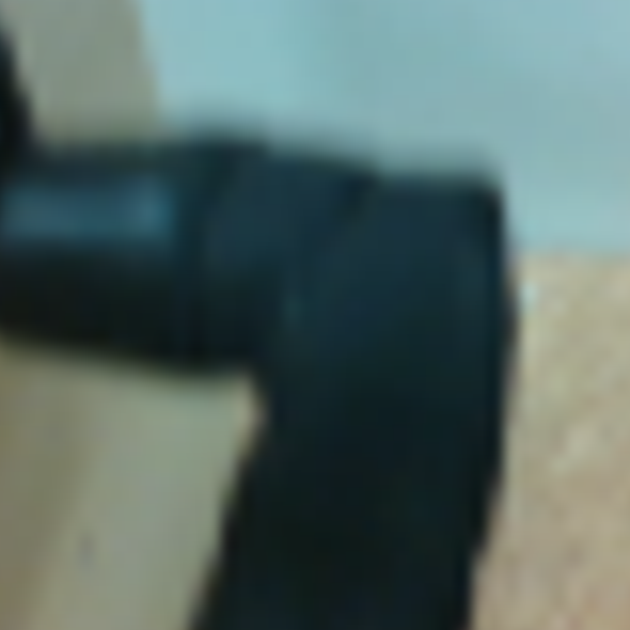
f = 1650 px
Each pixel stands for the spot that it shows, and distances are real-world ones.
<question>Give an estimate of the distance between point (x=480, y=511) and point (x=228, y=433). Write numbers in words.</question>
<answer>Six inches</answer>
<question>what is distance of point (x=228, y=433) to the camera
Write numbers in words.</question>
<answer>Thirteen inches</answer>
<question>Tell me which of point (x=23, y=622) and point (x=480, y=511) sits nearer to the lens.</question>
<answer>Point (x=480, y=511)</answer>
<question>So how far away from us is point (x=102, y=433) in this picture? Write numbers in words.</question>
<answer>Eleven inches</answer>
<question>camera to point (x=228, y=86) distance pls
Write numbers in words.</question>
<answer>Sixteen inches</answer>
<question>Verify: point (x=338, y=196) has smaller depth from the camera than point (x=543, y=401). Return a boolean.</question>
<answer>True</answer>
<question>Can you estimate how far point (x=338, y=196) is from point (x=543, y=401)? Write numbers in words.</question>
<answer>Seven inches</answer>
